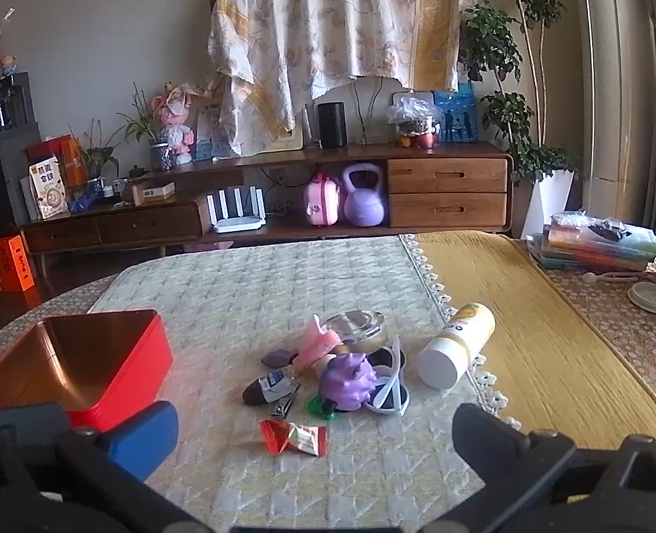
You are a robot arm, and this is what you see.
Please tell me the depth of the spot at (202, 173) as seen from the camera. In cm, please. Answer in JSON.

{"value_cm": 191.4}

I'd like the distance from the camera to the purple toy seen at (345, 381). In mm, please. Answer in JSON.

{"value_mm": 360}

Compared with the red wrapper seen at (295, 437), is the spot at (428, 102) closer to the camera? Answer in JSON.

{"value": false}

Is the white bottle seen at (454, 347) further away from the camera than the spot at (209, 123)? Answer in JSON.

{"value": false}

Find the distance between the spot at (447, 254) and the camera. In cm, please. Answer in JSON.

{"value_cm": 70.4}

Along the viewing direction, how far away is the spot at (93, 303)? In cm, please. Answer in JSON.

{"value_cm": 66.6}

